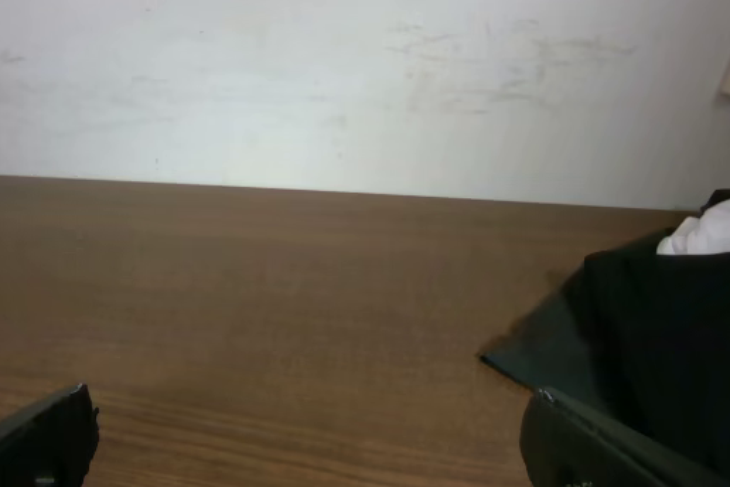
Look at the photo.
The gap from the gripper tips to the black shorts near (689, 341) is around 0.372 m.
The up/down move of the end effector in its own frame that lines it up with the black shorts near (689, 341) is 0.135 m down.
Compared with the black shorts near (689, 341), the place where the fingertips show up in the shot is lower.
